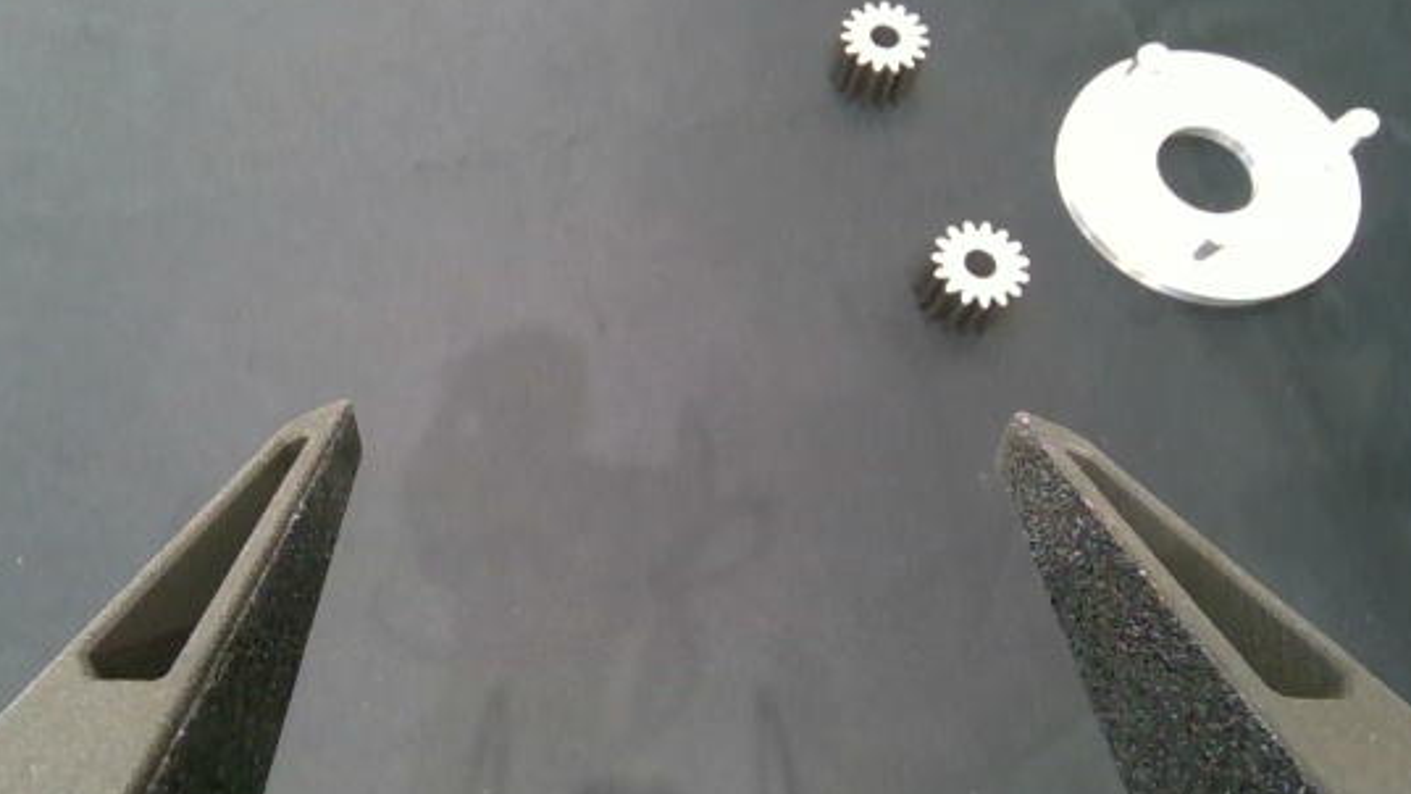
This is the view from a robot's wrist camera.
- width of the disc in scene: 14.2 centimeters.
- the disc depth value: 39.5 centimeters.
